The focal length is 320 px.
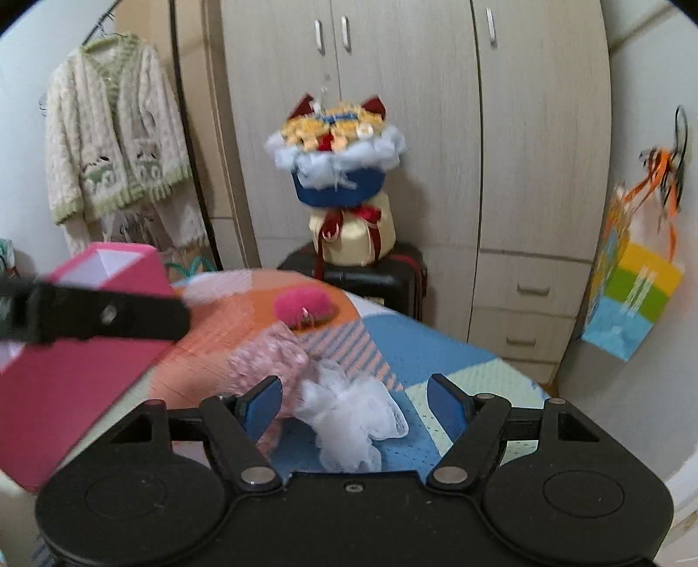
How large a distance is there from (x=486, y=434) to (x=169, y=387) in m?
0.301

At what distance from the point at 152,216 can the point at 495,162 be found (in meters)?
1.362

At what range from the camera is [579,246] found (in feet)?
2.324

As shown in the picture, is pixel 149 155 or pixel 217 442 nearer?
pixel 217 442

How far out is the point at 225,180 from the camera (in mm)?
1075

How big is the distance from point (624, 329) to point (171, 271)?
4.266ft

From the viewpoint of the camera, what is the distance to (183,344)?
0.333 metres

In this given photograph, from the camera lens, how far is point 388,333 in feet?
1.104

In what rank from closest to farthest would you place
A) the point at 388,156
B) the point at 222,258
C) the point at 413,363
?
1. the point at 413,363
2. the point at 388,156
3. the point at 222,258

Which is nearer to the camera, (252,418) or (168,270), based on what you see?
(252,418)

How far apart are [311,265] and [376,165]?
296 mm

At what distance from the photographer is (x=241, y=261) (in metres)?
1.262

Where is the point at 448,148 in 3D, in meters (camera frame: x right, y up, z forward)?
(0.231, 0.382, 0.703)

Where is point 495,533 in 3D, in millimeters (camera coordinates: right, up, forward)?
(24, -38, 40)

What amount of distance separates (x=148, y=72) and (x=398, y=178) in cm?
95.7

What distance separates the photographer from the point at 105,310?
0.086 metres

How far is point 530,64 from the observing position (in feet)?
1.675

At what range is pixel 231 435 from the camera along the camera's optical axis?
6.8cm

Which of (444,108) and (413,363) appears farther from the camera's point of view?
(444,108)

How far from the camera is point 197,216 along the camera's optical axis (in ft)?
3.761

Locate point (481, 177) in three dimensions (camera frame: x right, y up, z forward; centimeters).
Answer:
(31.6, 31.6, 71.6)

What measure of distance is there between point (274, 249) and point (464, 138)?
0.673 metres

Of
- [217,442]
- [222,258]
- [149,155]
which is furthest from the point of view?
[222,258]
